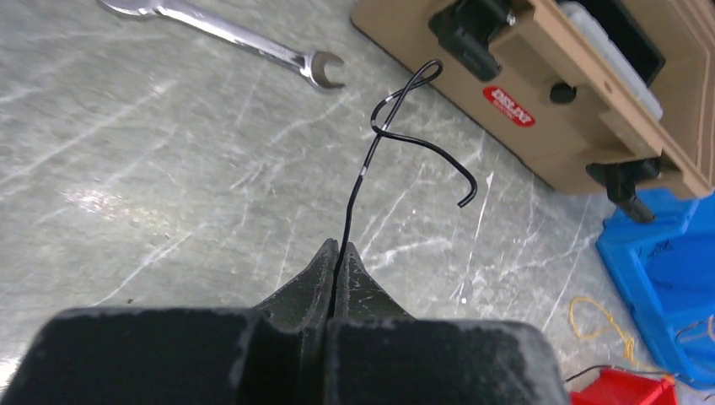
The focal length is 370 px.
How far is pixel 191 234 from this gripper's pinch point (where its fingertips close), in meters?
0.20

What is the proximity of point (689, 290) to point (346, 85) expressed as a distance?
62.4 centimetres

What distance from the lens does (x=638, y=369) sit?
615 mm

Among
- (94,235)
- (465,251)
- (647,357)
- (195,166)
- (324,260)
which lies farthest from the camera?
(647,357)

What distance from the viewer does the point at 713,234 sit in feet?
2.08

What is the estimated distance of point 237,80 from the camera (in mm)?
337

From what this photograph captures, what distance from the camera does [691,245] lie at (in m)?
0.64

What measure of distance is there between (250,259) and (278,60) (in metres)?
0.19

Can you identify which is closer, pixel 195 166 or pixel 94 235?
pixel 94 235

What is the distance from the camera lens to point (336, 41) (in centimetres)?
39.4

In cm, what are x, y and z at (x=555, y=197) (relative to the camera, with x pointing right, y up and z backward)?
(30.3, 1.1, -55.3)

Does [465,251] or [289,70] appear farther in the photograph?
[465,251]

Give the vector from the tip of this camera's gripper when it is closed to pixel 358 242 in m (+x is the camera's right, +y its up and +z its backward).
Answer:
(0.008, -0.022, -0.231)

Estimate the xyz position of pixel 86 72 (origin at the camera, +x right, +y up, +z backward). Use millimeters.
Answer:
(-211, 103, -281)

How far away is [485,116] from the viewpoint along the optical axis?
454mm

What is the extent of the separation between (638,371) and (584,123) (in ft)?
1.62

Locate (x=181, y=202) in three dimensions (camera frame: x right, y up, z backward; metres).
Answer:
(-0.147, 0.002, -0.304)

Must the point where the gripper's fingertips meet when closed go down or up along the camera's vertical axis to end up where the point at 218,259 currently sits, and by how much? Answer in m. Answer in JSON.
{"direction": "down", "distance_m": 0.030}

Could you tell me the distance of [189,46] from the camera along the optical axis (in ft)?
1.05

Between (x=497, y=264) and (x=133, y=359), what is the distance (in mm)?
494

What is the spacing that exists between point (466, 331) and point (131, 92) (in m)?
0.34

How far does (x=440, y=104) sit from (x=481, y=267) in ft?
0.70

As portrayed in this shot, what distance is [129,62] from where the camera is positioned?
0.30 m

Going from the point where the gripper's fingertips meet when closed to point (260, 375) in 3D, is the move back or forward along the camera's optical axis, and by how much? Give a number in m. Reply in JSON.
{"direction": "back", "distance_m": 0.111}

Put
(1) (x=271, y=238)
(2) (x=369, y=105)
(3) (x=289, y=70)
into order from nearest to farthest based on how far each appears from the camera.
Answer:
(1) (x=271, y=238), (3) (x=289, y=70), (2) (x=369, y=105)

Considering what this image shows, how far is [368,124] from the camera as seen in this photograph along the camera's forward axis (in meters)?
0.40

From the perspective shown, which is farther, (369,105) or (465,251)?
(465,251)
